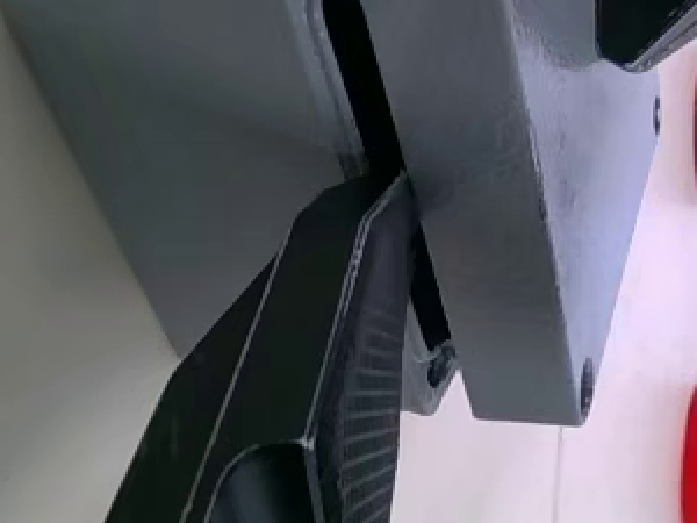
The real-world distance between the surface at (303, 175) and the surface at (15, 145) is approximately 0.03 m.
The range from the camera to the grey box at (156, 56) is 0.10 m.
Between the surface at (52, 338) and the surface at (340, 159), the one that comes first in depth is the surface at (340, 159).
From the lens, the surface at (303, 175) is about 0.10 m away.
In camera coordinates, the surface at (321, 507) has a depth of 0.07 m.
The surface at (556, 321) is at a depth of 0.10 m.
